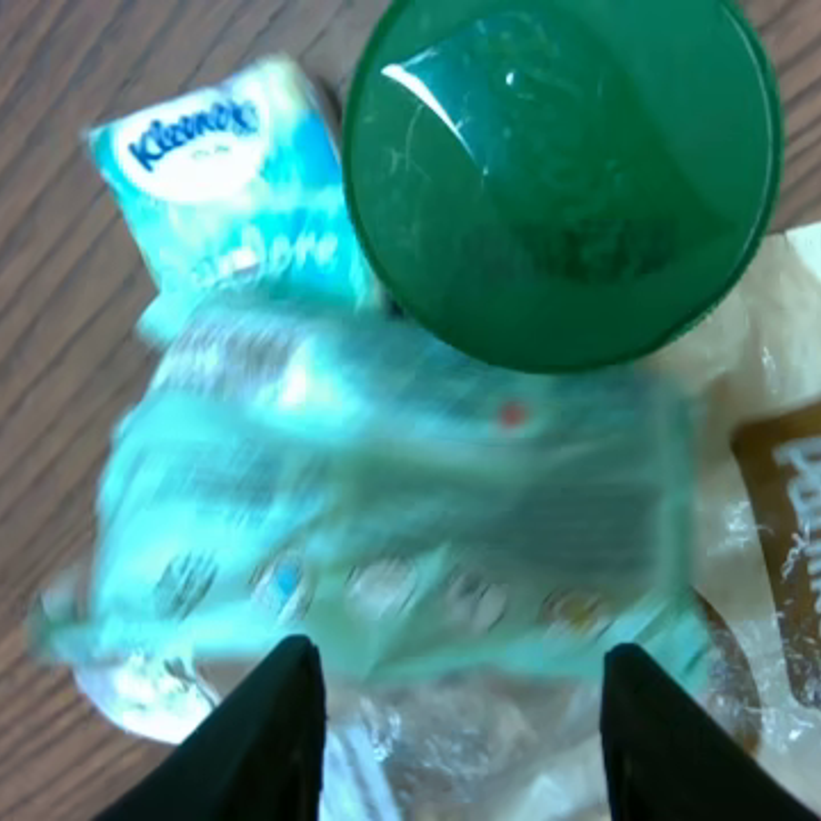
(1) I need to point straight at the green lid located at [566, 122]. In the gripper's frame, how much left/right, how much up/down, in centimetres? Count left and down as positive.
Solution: [-1.2, -6.4]
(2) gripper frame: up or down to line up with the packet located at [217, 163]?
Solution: up
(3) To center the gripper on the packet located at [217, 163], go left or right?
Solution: left
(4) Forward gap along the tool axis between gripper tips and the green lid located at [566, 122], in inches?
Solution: 1.8
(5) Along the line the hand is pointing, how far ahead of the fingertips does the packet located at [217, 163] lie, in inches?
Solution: 3.9
